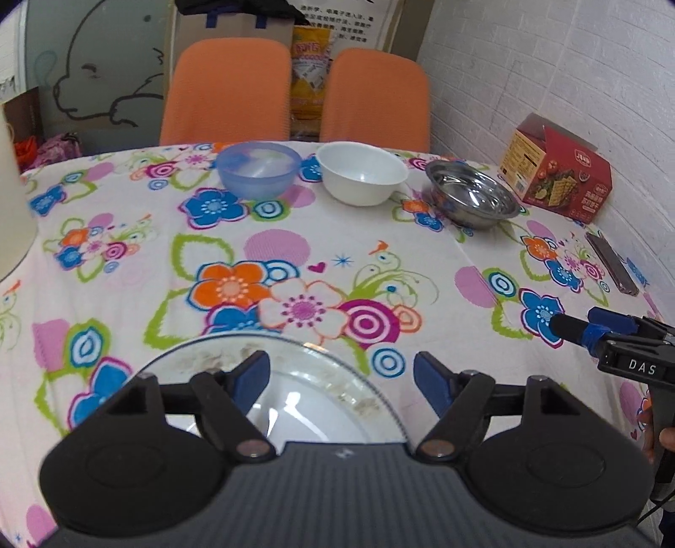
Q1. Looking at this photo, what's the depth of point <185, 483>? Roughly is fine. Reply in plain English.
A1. In camera coordinates, point <185, 483> has a depth of 4 centimetres.

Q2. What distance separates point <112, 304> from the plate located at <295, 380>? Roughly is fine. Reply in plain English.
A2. distance from point <112, 304> to the plate located at <295, 380> is roughly 17 centimetres

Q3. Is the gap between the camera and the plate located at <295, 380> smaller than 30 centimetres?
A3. Yes

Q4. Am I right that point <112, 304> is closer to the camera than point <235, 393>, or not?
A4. No

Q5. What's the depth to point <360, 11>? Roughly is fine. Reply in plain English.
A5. Point <360, 11> lies at roughly 94 centimetres from the camera.

